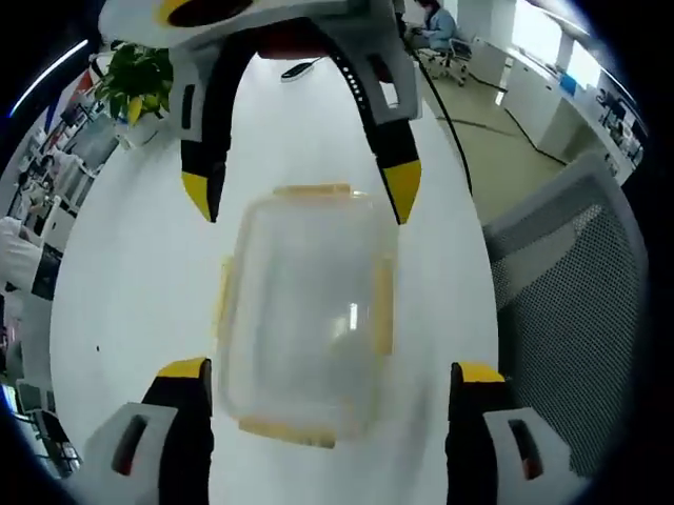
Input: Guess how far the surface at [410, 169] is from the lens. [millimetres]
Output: 103 mm
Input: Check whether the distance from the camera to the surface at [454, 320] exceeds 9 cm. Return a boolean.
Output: true
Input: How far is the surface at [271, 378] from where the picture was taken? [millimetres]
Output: 184 mm
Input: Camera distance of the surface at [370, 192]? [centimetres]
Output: 25.1 cm
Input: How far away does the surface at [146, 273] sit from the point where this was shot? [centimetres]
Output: 24.6 cm
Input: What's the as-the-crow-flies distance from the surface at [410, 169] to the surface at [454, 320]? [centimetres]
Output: 15.5 cm
